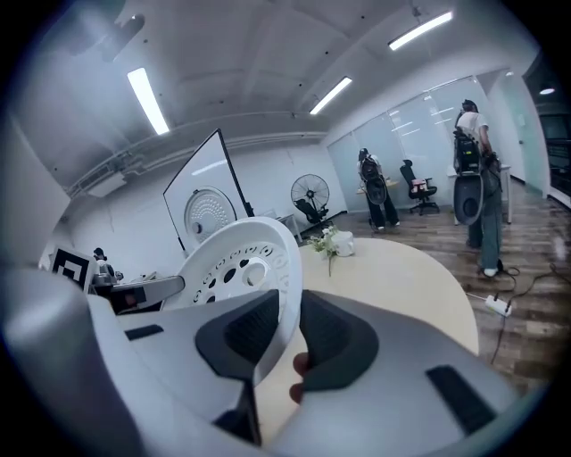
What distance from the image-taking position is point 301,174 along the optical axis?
376.6 centimetres

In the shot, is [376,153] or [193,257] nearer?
[193,257]

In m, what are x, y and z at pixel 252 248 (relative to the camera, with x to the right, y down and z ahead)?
(-0.050, 0.031, 0.171)

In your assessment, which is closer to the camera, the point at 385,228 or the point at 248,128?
the point at 385,228

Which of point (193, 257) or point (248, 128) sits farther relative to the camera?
point (248, 128)

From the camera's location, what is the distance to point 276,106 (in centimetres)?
298.2

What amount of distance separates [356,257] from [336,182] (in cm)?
425.1

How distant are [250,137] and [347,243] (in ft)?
10.327

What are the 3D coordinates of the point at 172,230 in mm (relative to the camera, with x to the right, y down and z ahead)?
(-2574, 126, 2355)

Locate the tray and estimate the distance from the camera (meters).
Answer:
(235,263), 0.188 meters

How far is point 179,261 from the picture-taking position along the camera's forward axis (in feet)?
7.822

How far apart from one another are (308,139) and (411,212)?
362.9cm

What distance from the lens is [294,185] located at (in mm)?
2641

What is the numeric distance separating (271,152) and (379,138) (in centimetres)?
281.8

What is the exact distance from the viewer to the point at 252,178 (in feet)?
10.411

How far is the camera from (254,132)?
3.009 m

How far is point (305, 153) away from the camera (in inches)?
152.08

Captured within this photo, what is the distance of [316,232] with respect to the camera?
347.7 centimetres
